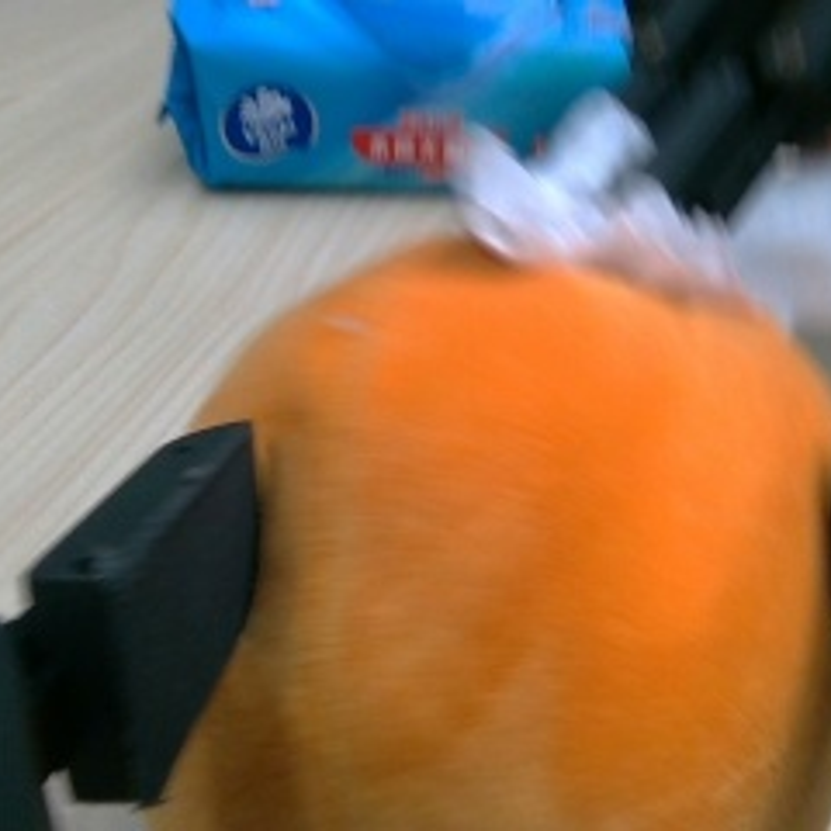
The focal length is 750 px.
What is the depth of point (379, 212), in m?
0.304
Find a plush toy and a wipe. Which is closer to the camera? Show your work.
Plush toy: at (545, 652), depth: about 8.7 cm
Wipe: at (756, 251), depth: about 13.4 cm
Depths: 8.7 < 13.4
Answer: plush toy
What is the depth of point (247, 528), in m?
0.084
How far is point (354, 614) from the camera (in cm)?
7.7
